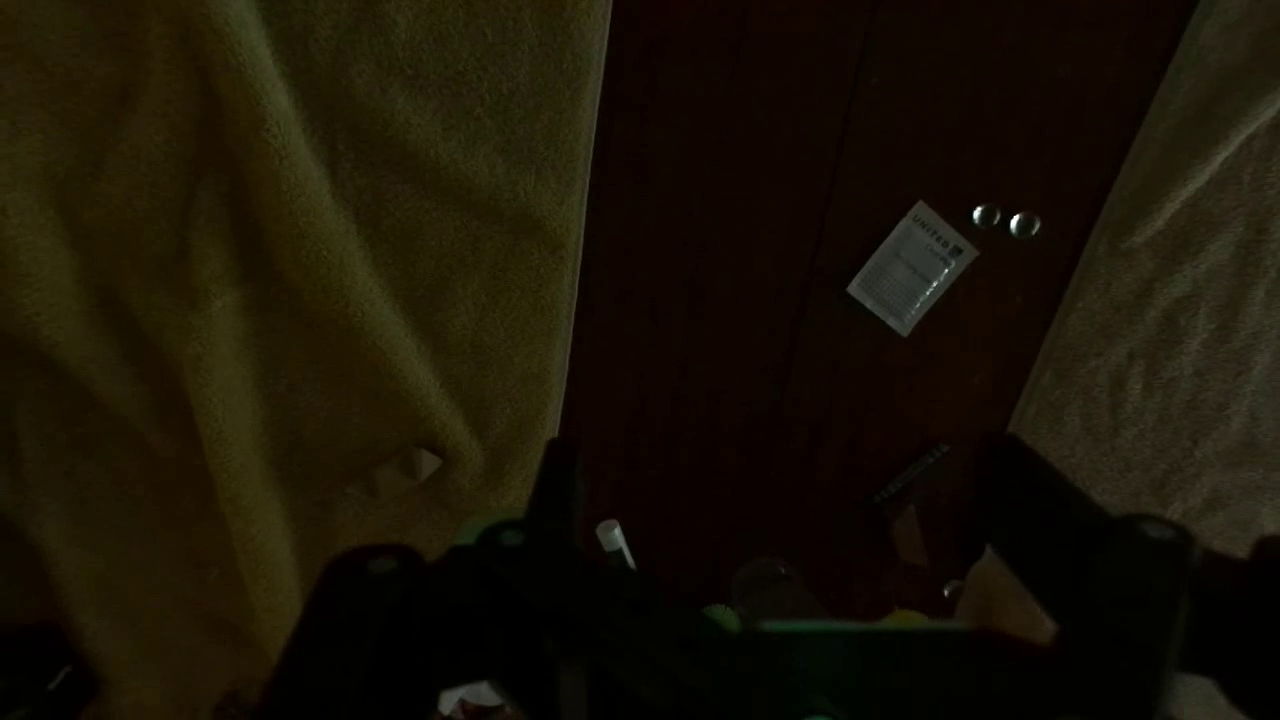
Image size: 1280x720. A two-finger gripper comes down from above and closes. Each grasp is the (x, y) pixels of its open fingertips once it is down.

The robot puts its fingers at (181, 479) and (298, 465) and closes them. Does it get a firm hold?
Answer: Yes

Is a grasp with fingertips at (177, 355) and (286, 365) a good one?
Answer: No

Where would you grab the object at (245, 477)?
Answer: [[209, 502], [289, 495]]

